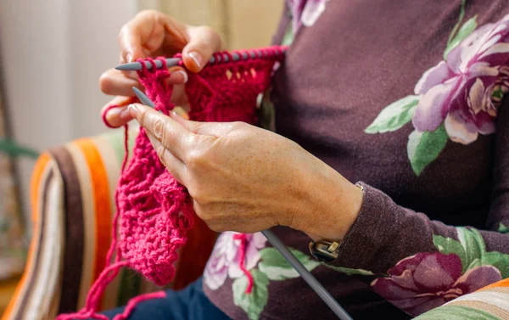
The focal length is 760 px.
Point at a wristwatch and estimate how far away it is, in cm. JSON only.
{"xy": [327, 246], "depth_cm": 55.8}
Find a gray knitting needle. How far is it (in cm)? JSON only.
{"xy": [177, 59], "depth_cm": 62.7}
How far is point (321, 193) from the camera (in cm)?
53.8
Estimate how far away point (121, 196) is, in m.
0.62
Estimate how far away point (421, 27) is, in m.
0.63
